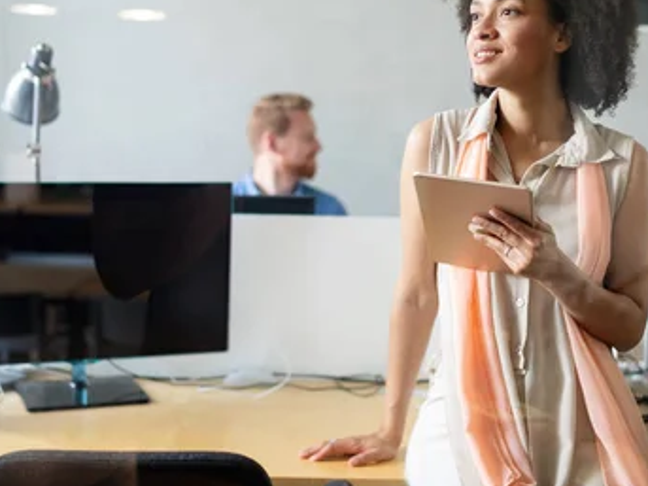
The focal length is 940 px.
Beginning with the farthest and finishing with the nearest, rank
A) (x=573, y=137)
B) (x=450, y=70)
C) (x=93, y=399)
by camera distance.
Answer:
1. (x=93, y=399)
2. (x=450, y=70)
3. (x=573, y=137)

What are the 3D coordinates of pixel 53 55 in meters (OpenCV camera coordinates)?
(-0.64, -0.44, 2.20)

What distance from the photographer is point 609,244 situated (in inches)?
52.1

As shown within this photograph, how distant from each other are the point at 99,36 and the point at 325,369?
37.5 inches

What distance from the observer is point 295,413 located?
1834 millimetres

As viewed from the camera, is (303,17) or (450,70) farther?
(303,17)

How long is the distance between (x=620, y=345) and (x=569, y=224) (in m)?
0.22

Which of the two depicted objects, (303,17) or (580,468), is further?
(303,17)

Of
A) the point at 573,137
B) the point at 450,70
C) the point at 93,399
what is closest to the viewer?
the point at 573,137

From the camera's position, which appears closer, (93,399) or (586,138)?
(586,138)

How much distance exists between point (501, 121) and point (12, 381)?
1.20 meters

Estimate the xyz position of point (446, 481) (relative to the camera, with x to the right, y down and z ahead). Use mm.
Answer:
(189, 366, 1461)

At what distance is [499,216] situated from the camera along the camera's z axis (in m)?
1.26

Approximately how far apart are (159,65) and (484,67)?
1.06 metres

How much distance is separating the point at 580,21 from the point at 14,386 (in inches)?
53.0

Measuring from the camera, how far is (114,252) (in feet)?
6.14

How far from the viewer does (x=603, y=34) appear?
51.1 inches

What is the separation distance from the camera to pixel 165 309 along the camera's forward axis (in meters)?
1.94

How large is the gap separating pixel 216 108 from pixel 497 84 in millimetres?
981

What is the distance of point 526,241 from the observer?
1250mm

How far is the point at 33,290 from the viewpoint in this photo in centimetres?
184

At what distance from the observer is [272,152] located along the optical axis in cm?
210

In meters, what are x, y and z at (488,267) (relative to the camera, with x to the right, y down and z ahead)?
(0.23, 0.03, 1.32)
